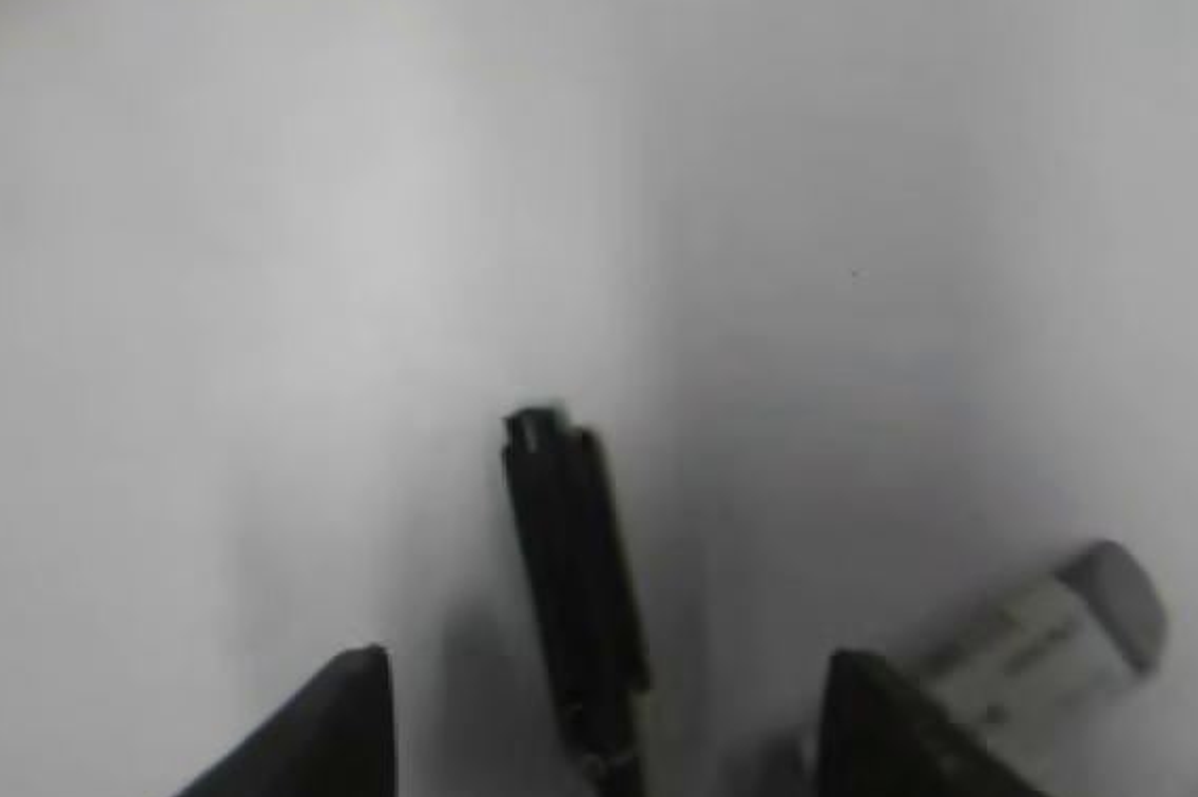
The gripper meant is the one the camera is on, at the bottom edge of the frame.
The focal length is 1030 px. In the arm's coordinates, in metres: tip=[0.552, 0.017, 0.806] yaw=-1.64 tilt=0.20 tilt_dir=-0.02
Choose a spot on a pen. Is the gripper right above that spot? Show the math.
Pen: at (589, 675)
Spot straight below the gripper: (604, 660)
Offset right in the image ≈ -0.002 m
Offset up in the image ≈ -0.002 m
Image right, in the arm's axes = (cos(yaw), sin(yaw)) = (cos(-1.64), sin(-1.64)) = (-0.069, -0.998)
Image up, in the arm's axes = (-sin(yaw), cos(yaw)) = (0.998, -0.069)
Move = offset right × image right + offset up × image up = -0.002 × (-0.069, -0.998) + (-0.002) × (0.998, -0.069) = (-0.002, 0.002) m
Target = tip + move = (0.552, 0.017) + (-0.002, 0.002) = (0.550, 0.019) m
Length of the move = √((-0.002)² + 0.002²) = 0.003 m
Lined up (within 0.02 m)? 0.003 < 0.02, so yes
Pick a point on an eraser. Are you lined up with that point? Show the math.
Eraser: at (1038, 639)
Spot straight below the gripper: (604, 660)
Offset right in the image ≈ 0.063 m
Offset up in the image ≈ 0.003 m
Image right, in the arm's axes = (cos(yaw), sin(yaw)) = (cos(-1.64), sin(-1.64)) = (-0.069, -0.998)
Image up, in the arm's axes = (-sin(yaw), cos(yaw)) = (0.998, -0.069)
Move = offset right × image right + offset up × image up = 0.063 × (-0.069, -0.998) + 0.003 × (0.998, -0.069) = (-0.001, -0.063) m
Target = tip + move = (0.552, 0.017) + (-0.001, -0.063) = (0.551, -0.046) m
Length of the move = √((-0.001)² + (-0.063)²) = 0.063 m
Lined up (within 0.02 m)? 0.063 ≥ 0.02, so no
